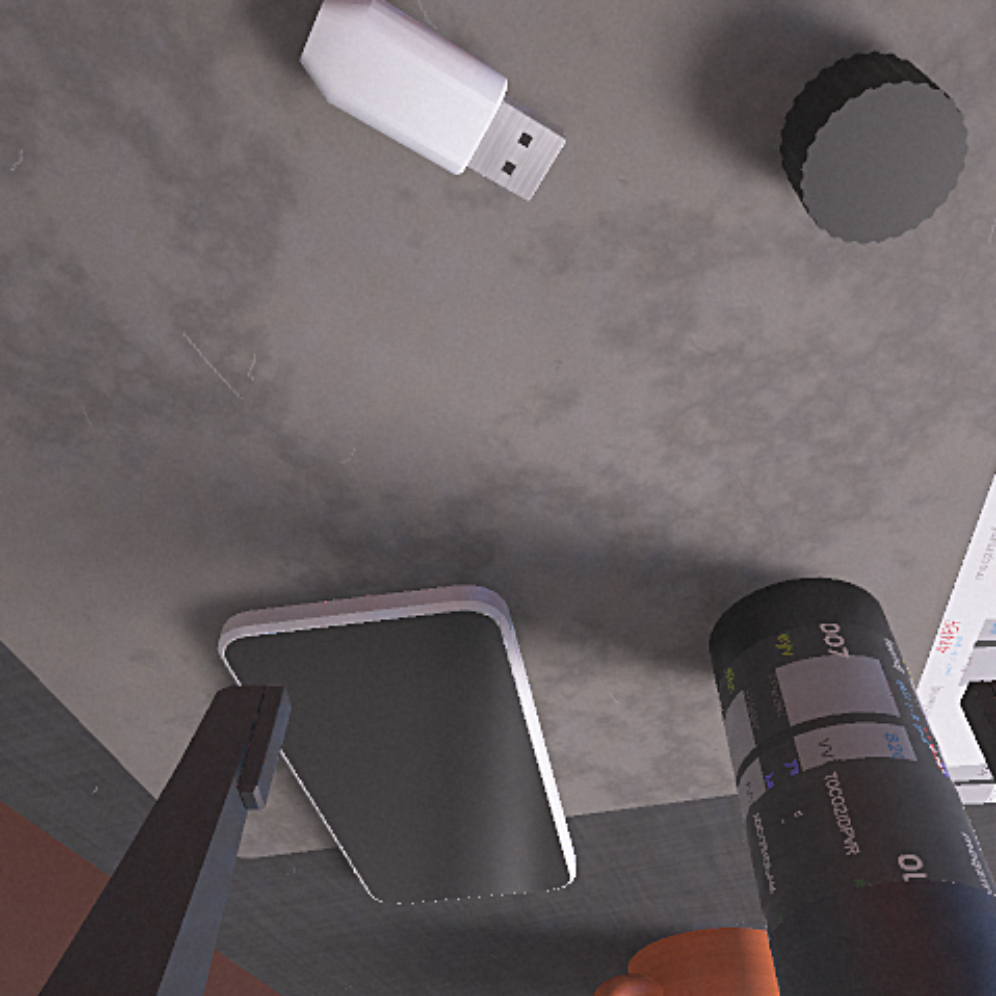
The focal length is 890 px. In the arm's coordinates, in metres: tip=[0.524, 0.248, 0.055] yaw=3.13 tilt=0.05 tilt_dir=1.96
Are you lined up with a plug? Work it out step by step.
Plug: at (427, 94)
Where the gripper would land: (585, 332)
Offset right in the picture ~ -0.026 m
Offset up in the picture ~ 0.047 m
Picture right, in the arm's axes = (cos(yaw), sin(yaw)) = (cos(3.13), sin(3.13)) = (-1.000, 0.012)
Picture up, in the arm's axes = (-sin(yaw), cos(yaw)) = (-0.012, -1.000)
Move = offset right * picture right + offset up * picture up = -0.026 * (-1.000, 0.012) + 0.047 * (-0.012, -1.000) = (0.025, -0.047) m
Target = tip + move = (0.524, 0.248) + (0.025, -0.047) = (0.549, 0.201) m
Distance to move = sqrt(0.025**2 + (-0.047)**2) = 0.053 m
Lined up (within 0.02 m)? 0.053 >= 0.02, so no
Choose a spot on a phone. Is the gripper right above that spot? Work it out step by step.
Phone: at (414, 739)
Where the gripper would land: (585, 332)
Offset right in the picture ~ -0.046 m
Offset up in the picture ~ -0.125 m
Picture right, in the arm's axes = (cos(yaw), sin(yaw)) = (cos(3.13), sin(3.13)) = (-1.000, 0.012)
Picture up, in the arm's axes = (-sin(yaw), cos(yaw)) = (-0.012, -1.000)
Move = offset right * picture right + offset up * picture up = -0.046 * (-1.000, 0.012) + (-0.125) * (-0.012, -1.000) = (0.048, 0.124) m
Target = tip + move = (0.524, 0.248) + (0.048, 0.124) = (0.572, 0.372) m
Distance to move = sqrt(0.048**2 + 0.124**2) = 0.133 m
Lined up (within 0.02 m)? 0.133 >= 0.02, so no
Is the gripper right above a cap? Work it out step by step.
Cap: at (872, 146)
Where the gripper would land: (585, 332)
Offset right in the picture ~ 0.042 m
Offset up in the picture ~ 0.040 m
Picture right, in the arm's axes = (cos(yaw), sin(yaw)) = (cos(3.13), sin(3.13)) = (-1.000, 0.012)
Picture up, in the arm's axes = (-sin(yaw), cos(yaw)) = (-0.012, -1.000)
Move = offset right * picture right + offset up * picture up = 0.042 * (-1.000, 0.012) + 0.040 * (-0.012, -1.000) = (-0.042, -0.039) m
Target = tip + move = (0.524, 0.248) + (-0.042, -0.039) = (0.482, 0.209) m
Distance to move = sqrt((-0.042)**2 + (-0.039)**2) = 0.057 m
Lined up (within 0.02 m)? 0.057 >= 0.02, so no
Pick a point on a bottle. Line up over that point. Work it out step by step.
Bottle: at (853, 805)
Where the gripper would land: (585, 332)
Offset right in the picture ~ 0.051 m
Offset up in the picture ~ -0.072 m
Picture right, in the arm's axes = (cos(yaw), sin(yaw)) = (cos(3.13), sin(3.13)) = (-1.000, 0.012)
Picture up, in the arm's axes = (-sin(yaw), cos(yaw)) = (-0.012, -1.000)
Move = offset right * picture right + offset up * picture up = 0.051 * (-1.000, 0.012) + (-0.072) * (-0.012, -1.000) = (-0.050, 0.073) m
Target = tip + move = (0.524, 0.248) + (-0.050, 0.073) = (0.474, 0.321) m
Distance to move = sqrt((-0.050)**2 + 0.073**2) = 0.088 m
Lined up to begin with (within 0.02 m)? 0.088 >= 0.02, so no
